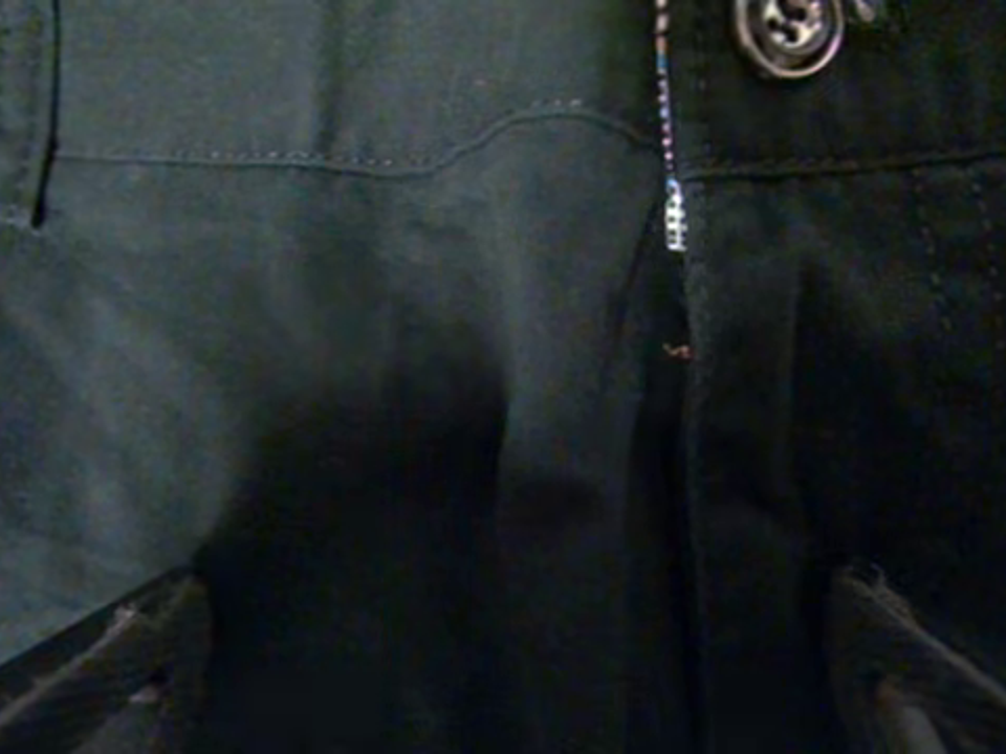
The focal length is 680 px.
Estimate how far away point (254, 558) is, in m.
0.101
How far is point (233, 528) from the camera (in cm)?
10.2
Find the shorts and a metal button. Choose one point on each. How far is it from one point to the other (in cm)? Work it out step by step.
Shorts: at (367, 315), depth ≈ 10.3 cm
Metal button: at (789, 32), depth ≈ 10.4 cm
Offset in the image plane ≈ 7.8 cm
Depth offset = 10.4 - 10.3 = 0.1 cm
Distance = √(offset in the image plane² + depth offset²) = √(7.8² + 0.1²) = 7.8 cm
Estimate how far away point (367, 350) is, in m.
0.102
